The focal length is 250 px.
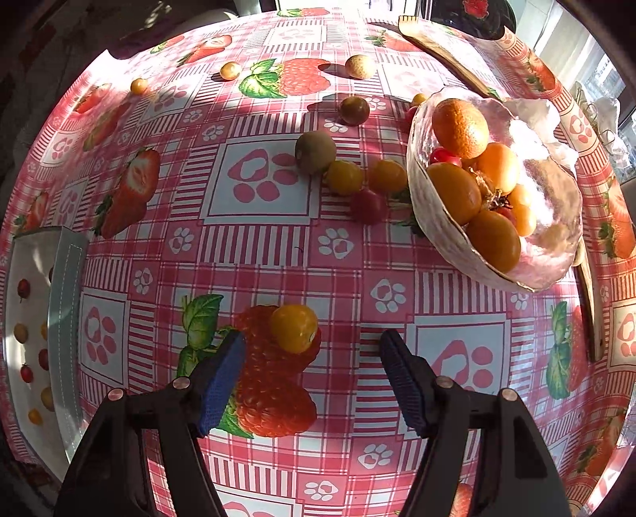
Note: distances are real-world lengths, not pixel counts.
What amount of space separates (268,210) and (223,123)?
0.10 metres

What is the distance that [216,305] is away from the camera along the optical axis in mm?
134

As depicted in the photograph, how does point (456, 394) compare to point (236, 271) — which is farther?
point (236, 271)

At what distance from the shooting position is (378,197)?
0.12m

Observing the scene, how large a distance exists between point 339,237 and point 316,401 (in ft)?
0.30

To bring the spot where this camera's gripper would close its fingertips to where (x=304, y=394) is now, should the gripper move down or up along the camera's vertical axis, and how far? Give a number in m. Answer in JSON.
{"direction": "down", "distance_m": 0.030}

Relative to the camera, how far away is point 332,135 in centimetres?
15.6

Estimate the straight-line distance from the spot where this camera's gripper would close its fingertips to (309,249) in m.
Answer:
0.05

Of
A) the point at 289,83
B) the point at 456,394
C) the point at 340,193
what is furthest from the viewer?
the point at 289,83

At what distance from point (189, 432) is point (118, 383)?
0.444 feet

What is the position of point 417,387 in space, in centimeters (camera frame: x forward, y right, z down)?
(7.4, 3.7, 4.1)

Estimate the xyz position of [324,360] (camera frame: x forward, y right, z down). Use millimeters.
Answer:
(124, 6, 47)

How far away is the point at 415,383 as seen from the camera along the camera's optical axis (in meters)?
0.08

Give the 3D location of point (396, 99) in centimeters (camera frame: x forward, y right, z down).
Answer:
(16.3, 7.2, -14.7)

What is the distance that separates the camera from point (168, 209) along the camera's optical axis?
15.2 centimetres

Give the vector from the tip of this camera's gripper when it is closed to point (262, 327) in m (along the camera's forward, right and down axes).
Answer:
(0.001, -0.028, -0.006)

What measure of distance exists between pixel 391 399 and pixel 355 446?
0.04 m

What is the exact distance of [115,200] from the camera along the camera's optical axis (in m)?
0.16

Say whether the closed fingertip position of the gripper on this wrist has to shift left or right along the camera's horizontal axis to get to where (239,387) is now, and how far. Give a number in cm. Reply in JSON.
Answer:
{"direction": "left", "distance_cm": 4.2}

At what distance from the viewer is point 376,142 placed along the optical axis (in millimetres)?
152

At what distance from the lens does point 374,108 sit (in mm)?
160

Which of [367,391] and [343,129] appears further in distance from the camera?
[343,129]

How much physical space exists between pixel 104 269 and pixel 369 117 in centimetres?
24.1

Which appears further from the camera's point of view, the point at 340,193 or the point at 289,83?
the point at 289,83

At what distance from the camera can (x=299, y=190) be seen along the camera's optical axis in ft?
0.48

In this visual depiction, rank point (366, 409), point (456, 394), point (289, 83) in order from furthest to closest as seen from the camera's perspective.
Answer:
point (289, 83) > point (366, 409) > point (456, 394)

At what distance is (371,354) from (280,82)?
23.2 cm
